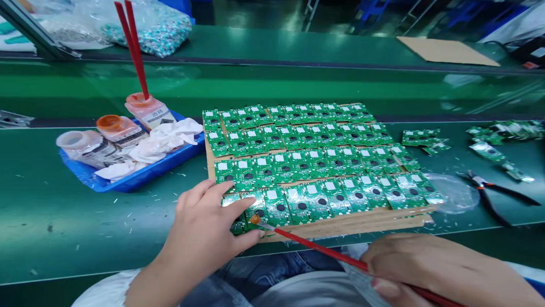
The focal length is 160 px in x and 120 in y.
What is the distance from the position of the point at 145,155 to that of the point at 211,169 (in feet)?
0.362

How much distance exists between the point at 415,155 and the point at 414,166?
0.610 ft

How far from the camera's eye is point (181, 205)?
0.170 m

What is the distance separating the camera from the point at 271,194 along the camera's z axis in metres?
0.228

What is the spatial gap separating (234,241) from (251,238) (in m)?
0.024

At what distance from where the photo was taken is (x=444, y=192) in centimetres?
37.8

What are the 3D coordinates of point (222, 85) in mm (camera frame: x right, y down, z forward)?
(-271, -472, 864)

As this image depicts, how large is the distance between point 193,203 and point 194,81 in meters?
0.855

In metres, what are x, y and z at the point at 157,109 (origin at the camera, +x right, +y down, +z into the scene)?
(-0.191, -0.097, 0.253)

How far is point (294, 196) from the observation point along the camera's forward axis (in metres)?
0.234

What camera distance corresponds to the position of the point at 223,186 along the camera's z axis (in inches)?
7.78

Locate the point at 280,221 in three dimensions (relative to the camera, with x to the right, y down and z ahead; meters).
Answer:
(0.010, 0.122, 0.207)

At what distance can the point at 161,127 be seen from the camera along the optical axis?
259 mm

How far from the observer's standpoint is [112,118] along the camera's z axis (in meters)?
0.240

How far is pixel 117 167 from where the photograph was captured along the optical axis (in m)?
0.240

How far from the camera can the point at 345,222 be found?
0.810 feet
